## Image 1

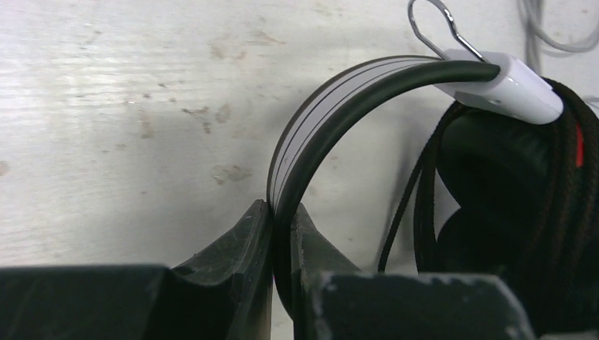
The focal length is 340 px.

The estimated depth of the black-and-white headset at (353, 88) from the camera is 4.9 inches.
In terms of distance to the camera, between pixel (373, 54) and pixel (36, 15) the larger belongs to pixel (373, 54).
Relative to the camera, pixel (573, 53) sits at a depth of 11.7 inches.
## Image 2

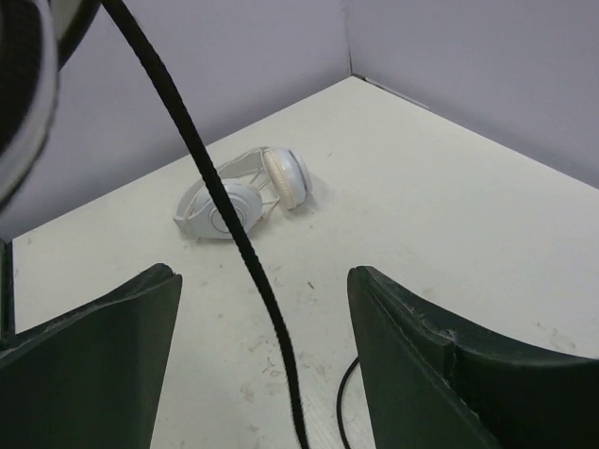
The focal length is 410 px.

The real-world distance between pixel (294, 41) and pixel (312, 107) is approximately 5.0 inches.
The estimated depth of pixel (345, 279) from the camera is 18.9 inches.
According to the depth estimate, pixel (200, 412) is 15.4 inches from the camera.
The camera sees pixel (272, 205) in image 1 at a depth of 5.1 inches.
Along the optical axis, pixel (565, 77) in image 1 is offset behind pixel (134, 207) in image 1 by 5.3 inches.
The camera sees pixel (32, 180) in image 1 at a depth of 5.7 inches.
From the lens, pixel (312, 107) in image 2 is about 31.0 inches away.
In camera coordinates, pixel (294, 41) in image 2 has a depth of 30.4 inches.
